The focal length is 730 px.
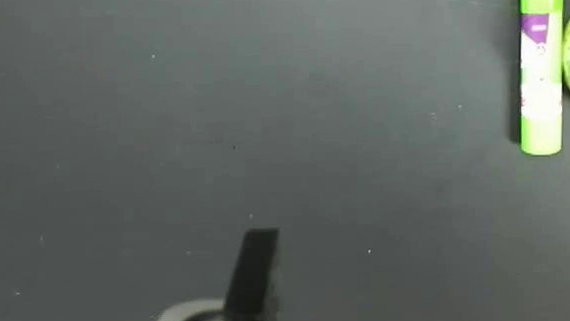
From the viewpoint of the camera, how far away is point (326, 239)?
536 millimetres

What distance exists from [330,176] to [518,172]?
133mm

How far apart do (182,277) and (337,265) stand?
0.12 meters

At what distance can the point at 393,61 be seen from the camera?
0.49 m

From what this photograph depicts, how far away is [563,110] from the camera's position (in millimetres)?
485

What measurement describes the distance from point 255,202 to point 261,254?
39.4cm

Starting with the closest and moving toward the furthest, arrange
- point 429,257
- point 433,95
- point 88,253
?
point 433,95
point 429,257
point 88,253

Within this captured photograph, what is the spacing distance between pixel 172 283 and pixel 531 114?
0.958 ft

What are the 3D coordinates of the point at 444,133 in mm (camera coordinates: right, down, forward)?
(111, -19, 500)

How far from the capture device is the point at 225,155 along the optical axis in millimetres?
528

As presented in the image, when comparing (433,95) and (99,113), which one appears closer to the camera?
(433,95)

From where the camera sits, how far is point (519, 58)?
0.48m

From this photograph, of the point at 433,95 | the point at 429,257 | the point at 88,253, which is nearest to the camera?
the point at 433,95

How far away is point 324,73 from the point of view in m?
0.50

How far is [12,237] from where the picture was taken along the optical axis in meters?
0.57

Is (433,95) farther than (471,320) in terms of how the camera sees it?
No

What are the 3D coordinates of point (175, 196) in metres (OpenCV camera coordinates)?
(-0.079, 0.027, 0.542)

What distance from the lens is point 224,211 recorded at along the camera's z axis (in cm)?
54.1

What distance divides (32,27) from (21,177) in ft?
0.37

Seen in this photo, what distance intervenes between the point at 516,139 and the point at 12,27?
0.36 meters

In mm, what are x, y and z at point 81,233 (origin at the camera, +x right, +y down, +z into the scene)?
(-152, 55, 562)

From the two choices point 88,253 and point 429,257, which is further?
point 88,253

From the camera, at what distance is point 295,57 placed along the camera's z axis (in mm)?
500
